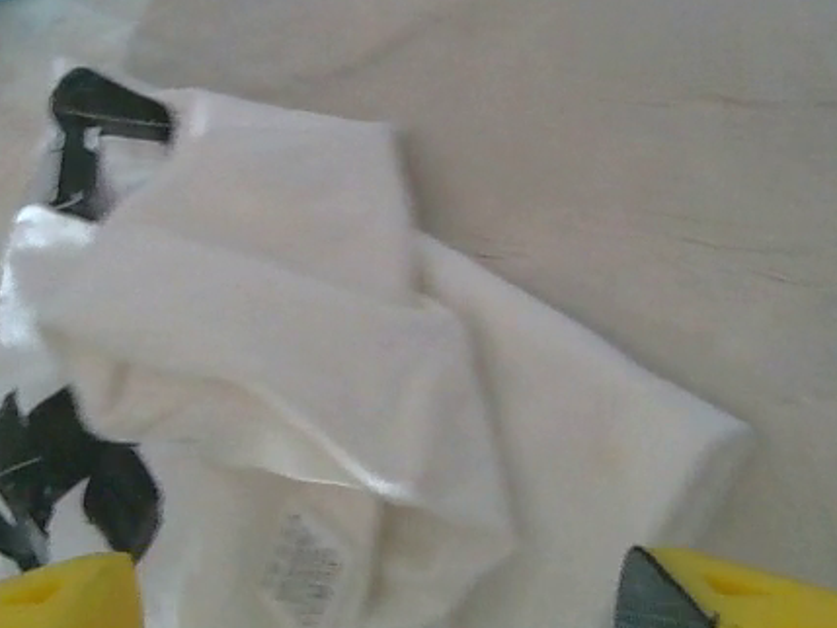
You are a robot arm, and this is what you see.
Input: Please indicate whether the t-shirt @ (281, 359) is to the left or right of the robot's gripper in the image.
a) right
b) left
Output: b)
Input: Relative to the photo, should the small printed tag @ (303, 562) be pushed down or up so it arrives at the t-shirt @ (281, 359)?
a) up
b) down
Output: a)
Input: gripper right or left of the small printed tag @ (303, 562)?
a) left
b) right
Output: b)
